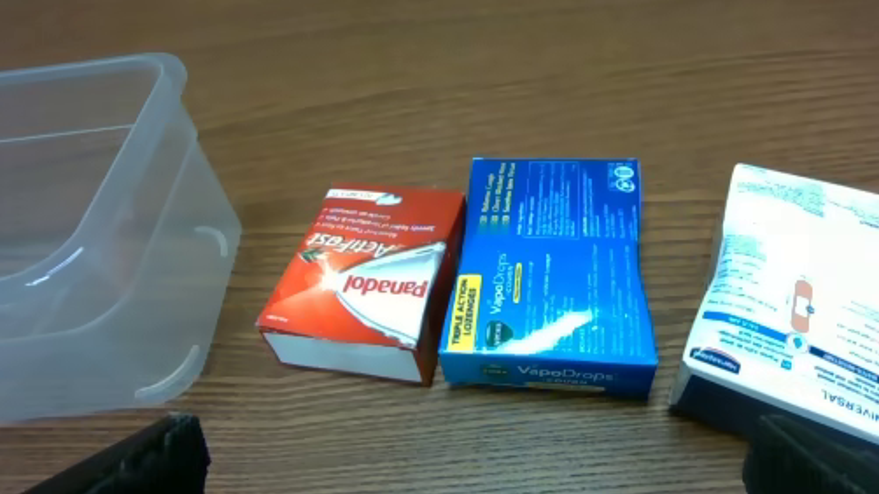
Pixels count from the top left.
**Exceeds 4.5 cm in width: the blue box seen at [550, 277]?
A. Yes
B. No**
A

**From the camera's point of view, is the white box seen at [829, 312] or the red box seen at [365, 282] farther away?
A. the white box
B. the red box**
B

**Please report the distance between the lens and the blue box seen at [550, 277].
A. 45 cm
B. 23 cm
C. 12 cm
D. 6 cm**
B

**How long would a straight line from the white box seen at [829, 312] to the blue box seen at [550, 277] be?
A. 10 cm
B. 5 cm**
A

